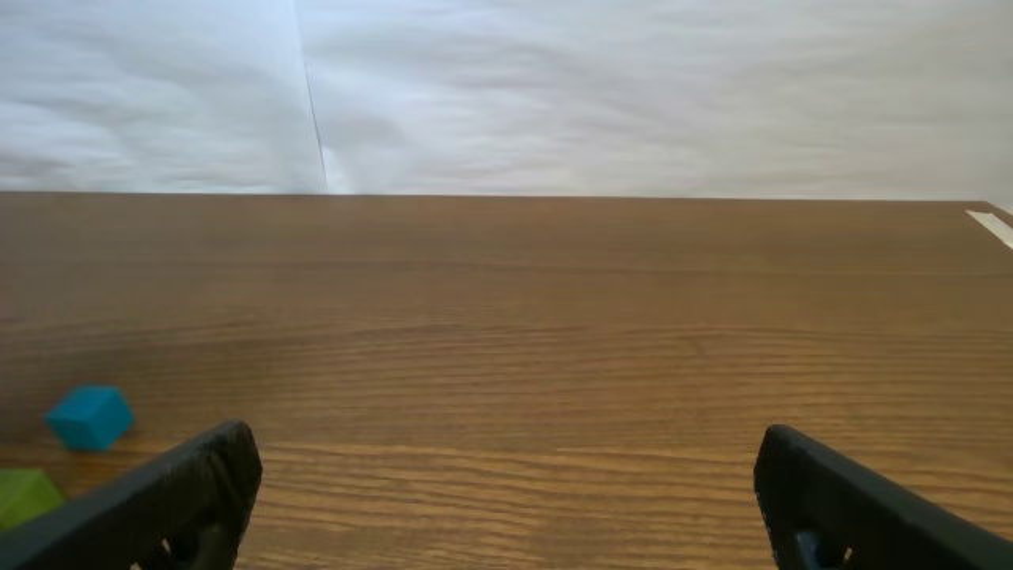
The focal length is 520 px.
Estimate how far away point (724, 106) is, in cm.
56.9
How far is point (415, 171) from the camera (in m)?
0.62
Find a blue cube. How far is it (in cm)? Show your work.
Position in the image: (89, 418)
Edge pixels: (70, 393), (113, 441)
Size in the image = sqrt((113 - 70)^2 + (441 - 393)^2) = 64 px
Actual size: about 3.9 cm
Distance = focal length * actual size / size in the image = 520 * 3.9 / 64 = 31.7 cm
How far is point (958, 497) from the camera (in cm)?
28.6
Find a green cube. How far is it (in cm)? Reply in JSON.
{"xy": [29, 493], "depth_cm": 25.8}
